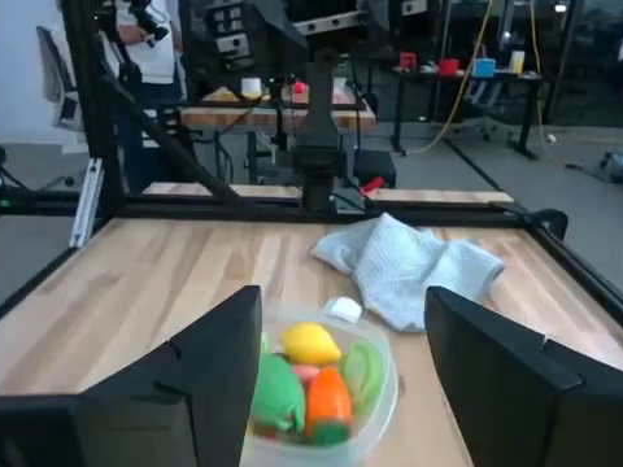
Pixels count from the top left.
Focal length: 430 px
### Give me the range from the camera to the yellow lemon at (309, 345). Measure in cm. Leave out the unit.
40.3

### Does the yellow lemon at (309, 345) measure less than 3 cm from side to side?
No.

